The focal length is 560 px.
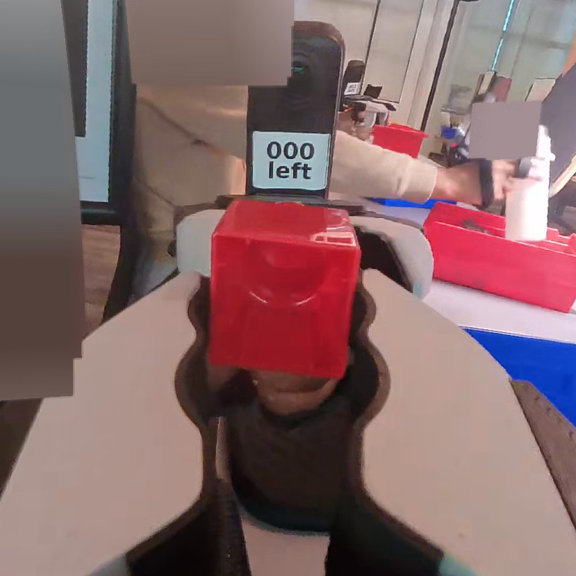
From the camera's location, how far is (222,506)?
38.0 cm

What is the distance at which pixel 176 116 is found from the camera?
94.3 centimetres

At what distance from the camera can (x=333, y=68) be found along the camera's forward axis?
26.4 centimetres

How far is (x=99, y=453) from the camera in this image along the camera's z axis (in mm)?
78

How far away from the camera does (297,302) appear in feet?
0.395

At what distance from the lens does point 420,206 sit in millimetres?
1591

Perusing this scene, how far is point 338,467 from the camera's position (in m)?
0.422
